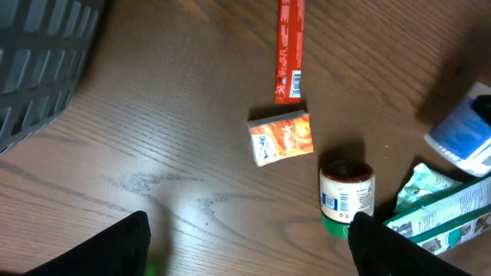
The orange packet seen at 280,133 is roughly 2.8 inches across.
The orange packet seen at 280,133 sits 11.5 inches from the camera.
